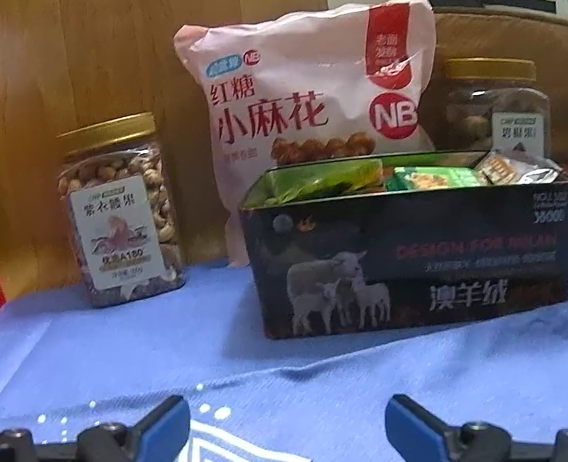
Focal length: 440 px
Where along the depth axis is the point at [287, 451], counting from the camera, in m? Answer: Depth: 0.165 m.
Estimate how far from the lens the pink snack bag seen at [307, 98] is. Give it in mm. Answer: The pink snack bag seen at [307, 98] sits about 357 mm away.
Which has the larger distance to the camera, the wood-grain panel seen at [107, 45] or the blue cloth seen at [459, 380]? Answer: That would be the wood-grain panel.
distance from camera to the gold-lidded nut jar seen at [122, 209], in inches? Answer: It's 13.3 in away.
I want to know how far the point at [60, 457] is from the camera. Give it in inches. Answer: Depth: 3.1 in.
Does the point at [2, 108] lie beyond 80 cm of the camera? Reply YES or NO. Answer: NO
